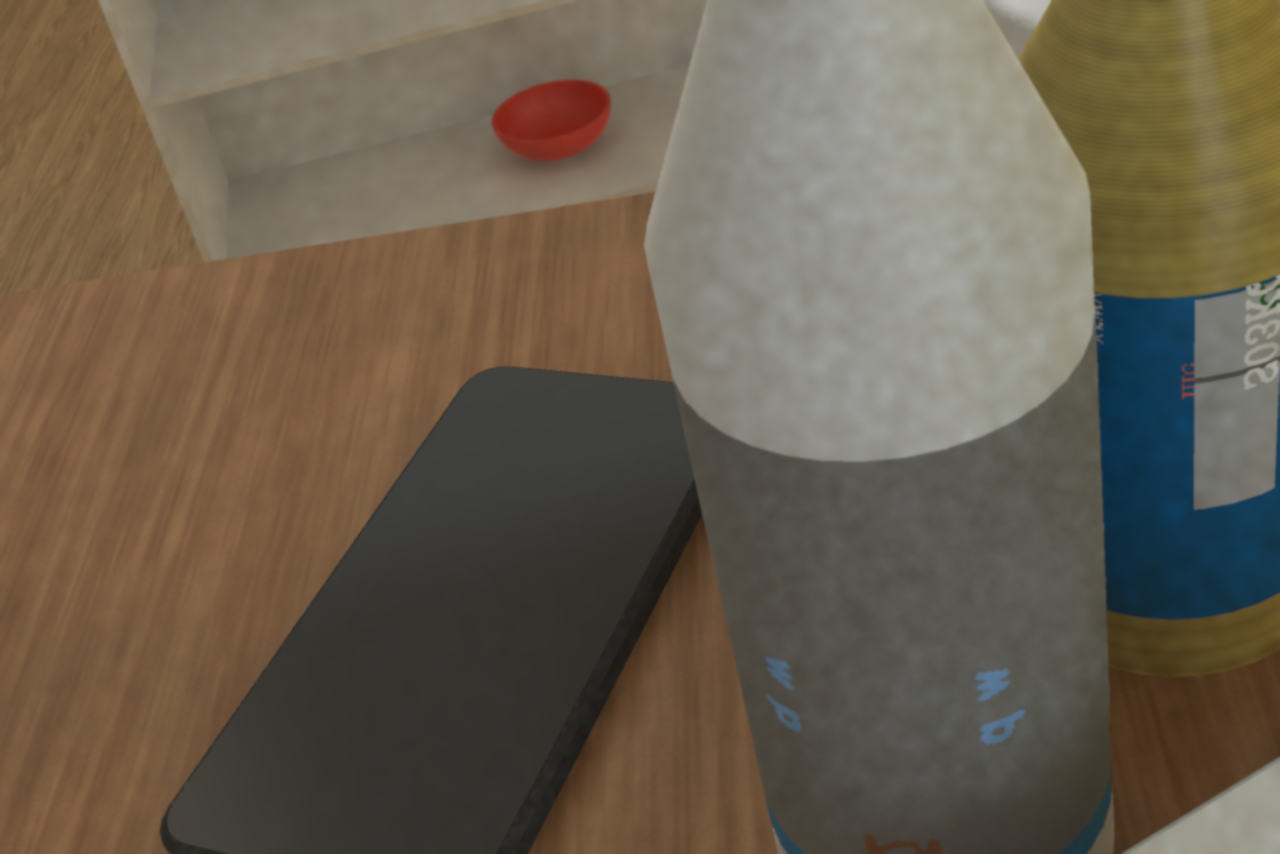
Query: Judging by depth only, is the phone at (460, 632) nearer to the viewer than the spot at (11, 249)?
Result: yes
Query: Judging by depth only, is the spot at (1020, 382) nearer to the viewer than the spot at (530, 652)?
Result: yes
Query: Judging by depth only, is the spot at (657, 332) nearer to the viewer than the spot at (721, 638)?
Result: no
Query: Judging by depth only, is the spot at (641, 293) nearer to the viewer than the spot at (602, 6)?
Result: yes
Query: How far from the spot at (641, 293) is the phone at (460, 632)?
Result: 5.0 in
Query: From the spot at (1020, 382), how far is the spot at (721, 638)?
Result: 5.8 in
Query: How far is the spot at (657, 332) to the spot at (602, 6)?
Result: 44.0 in
